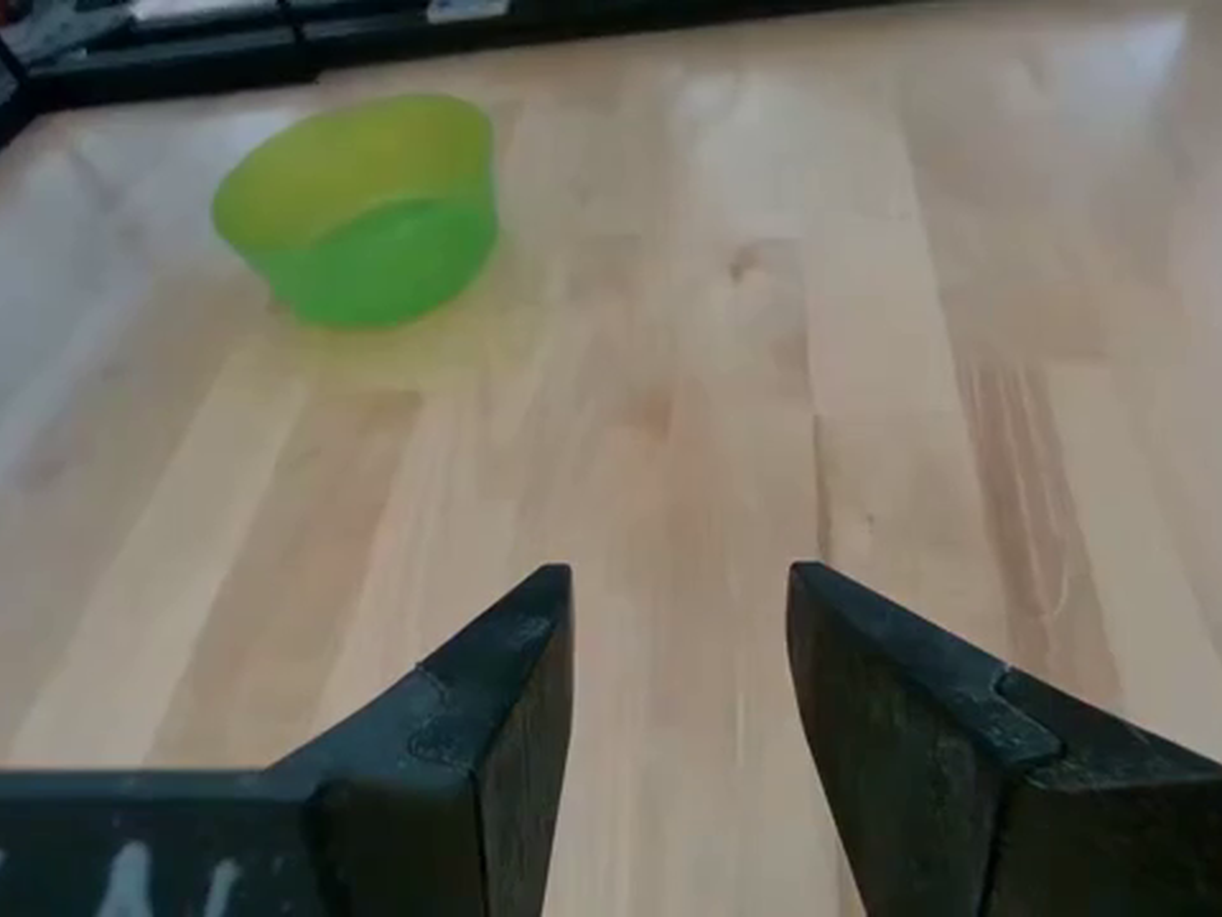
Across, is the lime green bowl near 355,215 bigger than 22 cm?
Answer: No
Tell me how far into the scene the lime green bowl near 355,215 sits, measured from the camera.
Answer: 0.388 m
